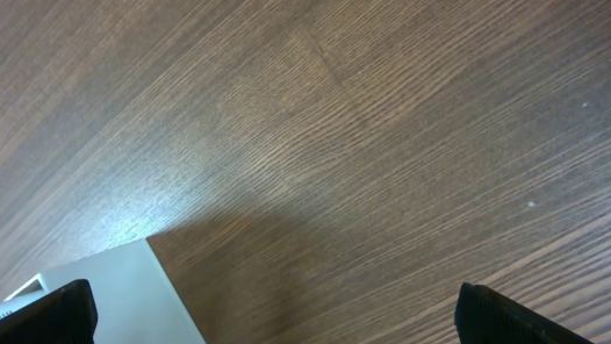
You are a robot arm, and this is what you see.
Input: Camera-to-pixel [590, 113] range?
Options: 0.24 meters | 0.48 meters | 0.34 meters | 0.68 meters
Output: 0.24 meters
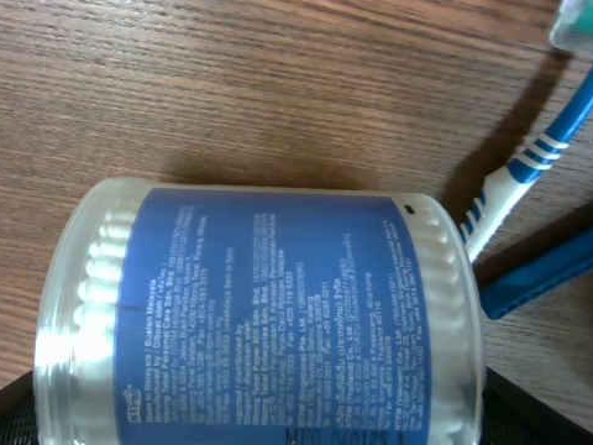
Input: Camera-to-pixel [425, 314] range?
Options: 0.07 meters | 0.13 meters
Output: 0.07 meters
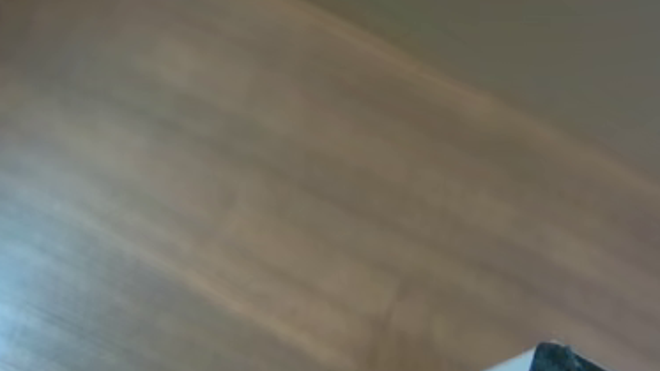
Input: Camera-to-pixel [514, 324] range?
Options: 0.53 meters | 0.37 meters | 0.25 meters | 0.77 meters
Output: 0.53 meters
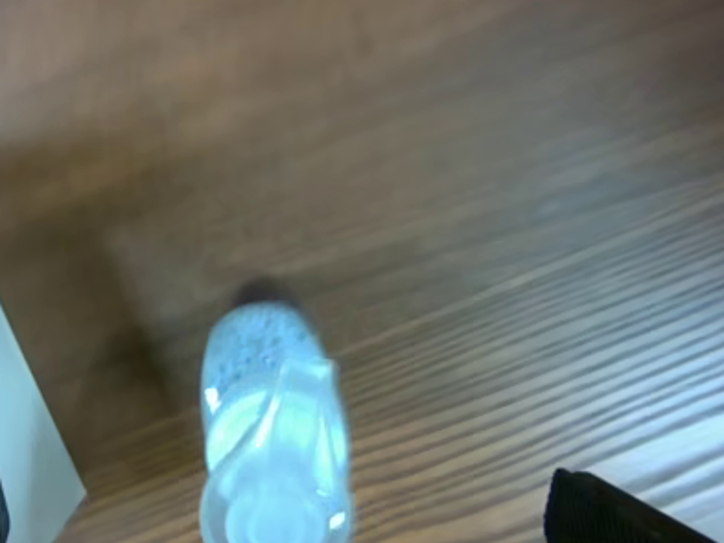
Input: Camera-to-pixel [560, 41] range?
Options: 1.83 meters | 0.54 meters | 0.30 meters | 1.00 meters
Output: 0.30 meters
